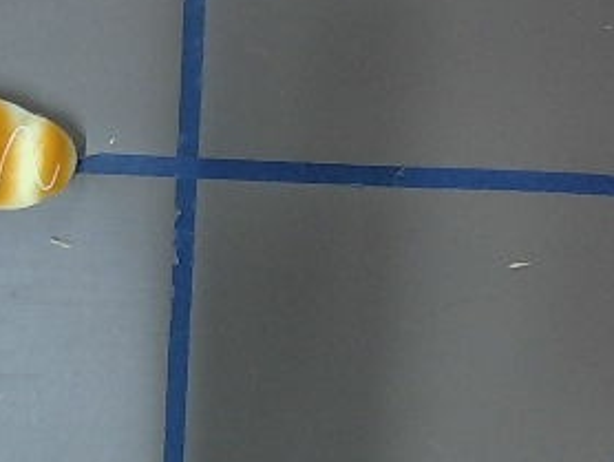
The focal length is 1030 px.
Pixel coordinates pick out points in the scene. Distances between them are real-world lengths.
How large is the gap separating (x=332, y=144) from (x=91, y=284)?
0.13m

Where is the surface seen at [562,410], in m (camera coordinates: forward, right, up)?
(0.519, 0.125, -0.088)

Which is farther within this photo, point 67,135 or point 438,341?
point 438,341

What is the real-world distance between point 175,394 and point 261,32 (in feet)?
0.58

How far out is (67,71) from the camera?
0.46 m

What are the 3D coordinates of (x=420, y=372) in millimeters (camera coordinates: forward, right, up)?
(506, 55, -68)

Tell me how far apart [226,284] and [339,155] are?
0.08 meters

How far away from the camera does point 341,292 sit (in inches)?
19.42

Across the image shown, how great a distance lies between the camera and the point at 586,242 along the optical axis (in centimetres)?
50.3

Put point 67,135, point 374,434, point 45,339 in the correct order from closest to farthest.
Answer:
1. point 67,135
2. point 45,339
3. point 374,434

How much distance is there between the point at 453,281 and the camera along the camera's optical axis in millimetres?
499

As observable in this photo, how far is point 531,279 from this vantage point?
1.652ft

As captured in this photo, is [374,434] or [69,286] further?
[374,434]

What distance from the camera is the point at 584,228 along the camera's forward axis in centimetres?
50.1

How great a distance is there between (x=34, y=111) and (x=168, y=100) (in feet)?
0.20

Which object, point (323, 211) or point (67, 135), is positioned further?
point (323, 211)

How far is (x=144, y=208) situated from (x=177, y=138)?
36 mm

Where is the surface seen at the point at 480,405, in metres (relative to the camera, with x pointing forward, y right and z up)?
(0.514, 0.084, -0.085)

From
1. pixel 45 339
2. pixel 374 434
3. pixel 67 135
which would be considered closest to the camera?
pixel 67 135

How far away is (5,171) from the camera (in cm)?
43.6

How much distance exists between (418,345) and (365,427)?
0.05 metres

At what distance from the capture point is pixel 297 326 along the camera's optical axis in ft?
1.62

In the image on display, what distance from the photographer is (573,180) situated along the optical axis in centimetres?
49.6
